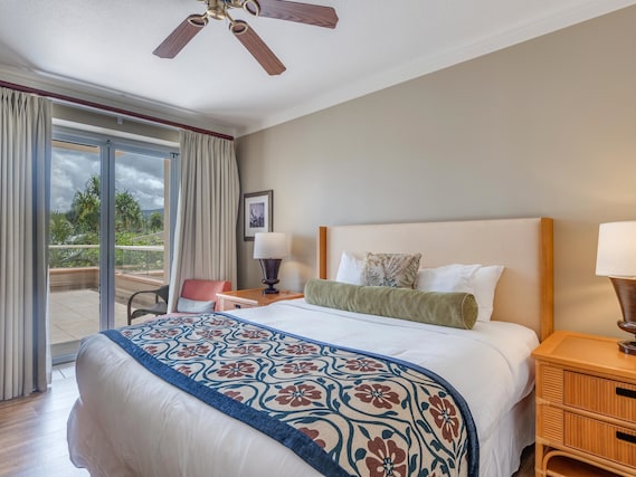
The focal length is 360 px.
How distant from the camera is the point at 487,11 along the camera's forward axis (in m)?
2.12

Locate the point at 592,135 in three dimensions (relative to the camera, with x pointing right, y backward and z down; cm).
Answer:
(157, -199, -59)

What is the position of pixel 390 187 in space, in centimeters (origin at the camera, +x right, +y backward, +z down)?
(60, -293, -42)

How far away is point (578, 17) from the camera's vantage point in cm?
203

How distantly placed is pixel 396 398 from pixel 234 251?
347 cm

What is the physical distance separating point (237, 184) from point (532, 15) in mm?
3262

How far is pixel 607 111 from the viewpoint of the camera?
6.40 ft

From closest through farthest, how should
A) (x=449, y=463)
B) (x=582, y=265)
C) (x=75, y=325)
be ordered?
(x=449, y=463) → (x=582, y=265) → (x=75, y=325)

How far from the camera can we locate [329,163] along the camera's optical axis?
3.41 meters

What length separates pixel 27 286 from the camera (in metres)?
2.92

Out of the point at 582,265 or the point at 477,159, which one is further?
the point at 477,159

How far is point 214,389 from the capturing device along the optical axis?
116 cm

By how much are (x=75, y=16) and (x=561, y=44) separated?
296cm

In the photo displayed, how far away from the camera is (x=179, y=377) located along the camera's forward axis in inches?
50.5

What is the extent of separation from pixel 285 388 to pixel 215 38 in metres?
2.35

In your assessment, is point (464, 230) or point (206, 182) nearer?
point (464, 230)

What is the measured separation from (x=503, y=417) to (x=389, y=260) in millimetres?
1132

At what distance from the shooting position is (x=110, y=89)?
3.31m

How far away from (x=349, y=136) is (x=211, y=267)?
2.12 meters

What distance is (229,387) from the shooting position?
1167 millimetres

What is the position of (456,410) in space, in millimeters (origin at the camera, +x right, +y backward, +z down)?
(460, -1169, 570)

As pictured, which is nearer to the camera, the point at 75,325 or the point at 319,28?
the point at 319,28

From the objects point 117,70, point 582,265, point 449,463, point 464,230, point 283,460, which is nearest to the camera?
point 283,460
